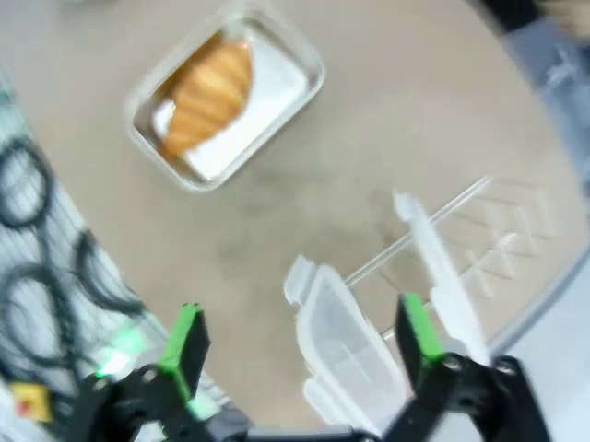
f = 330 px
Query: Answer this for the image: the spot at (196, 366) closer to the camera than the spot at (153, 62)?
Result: yes
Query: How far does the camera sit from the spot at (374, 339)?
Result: 36.8 centimeters
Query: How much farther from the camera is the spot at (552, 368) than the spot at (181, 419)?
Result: 100.0 centimeters
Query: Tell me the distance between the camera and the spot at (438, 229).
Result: 38.4 centimeters
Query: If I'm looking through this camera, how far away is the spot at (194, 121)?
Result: 31.5 centimeters
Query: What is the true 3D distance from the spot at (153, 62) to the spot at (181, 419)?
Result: 38.7 centimeters
